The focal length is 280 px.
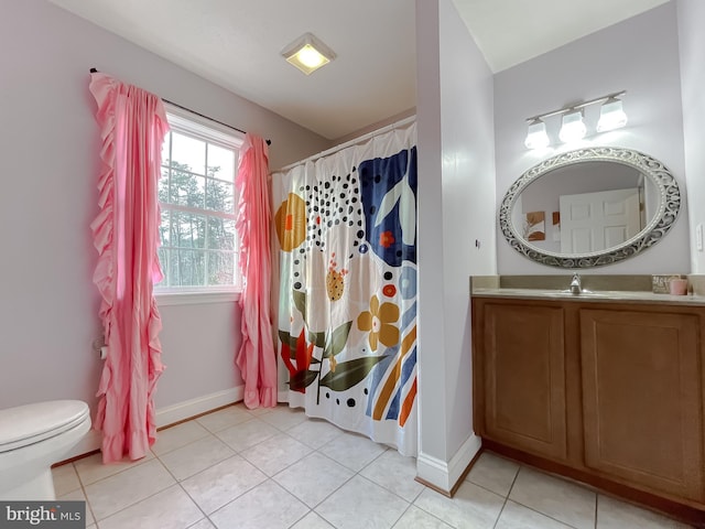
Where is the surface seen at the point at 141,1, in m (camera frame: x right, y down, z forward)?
(-1.17, -1.45, 1.57)

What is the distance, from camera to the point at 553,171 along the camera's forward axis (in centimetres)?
184

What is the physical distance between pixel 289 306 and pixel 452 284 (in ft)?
4.53

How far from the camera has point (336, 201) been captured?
6.72 feet

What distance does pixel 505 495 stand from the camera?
52.9 inches

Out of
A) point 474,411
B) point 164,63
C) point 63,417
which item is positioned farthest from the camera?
point 164,63

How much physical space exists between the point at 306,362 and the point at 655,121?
2621 mm

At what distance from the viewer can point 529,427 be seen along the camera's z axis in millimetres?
1467

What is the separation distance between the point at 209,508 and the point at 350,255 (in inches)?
58.0

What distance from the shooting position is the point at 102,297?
64.4 inches

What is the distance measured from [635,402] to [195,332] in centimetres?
253

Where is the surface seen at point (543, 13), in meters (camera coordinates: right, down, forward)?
(1.08, -1.42, 1.61)

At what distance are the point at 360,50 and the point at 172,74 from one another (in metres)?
1.35

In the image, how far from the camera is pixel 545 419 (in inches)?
56.1

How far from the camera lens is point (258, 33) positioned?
1789mm

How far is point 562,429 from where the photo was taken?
1377 millimetres

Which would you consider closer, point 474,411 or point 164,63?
point 474,411

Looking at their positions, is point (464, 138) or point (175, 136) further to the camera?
point (175, 136)

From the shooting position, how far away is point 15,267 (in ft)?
4.77

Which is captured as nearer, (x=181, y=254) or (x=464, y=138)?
(x=464, y=138)

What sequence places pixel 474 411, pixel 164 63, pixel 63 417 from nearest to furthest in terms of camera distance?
pixel 63 417, pixel 474 411, pixel 164 63

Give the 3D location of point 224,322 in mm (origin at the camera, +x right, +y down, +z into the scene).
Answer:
(-1017, 458, 2258)

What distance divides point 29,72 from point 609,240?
3336 mm
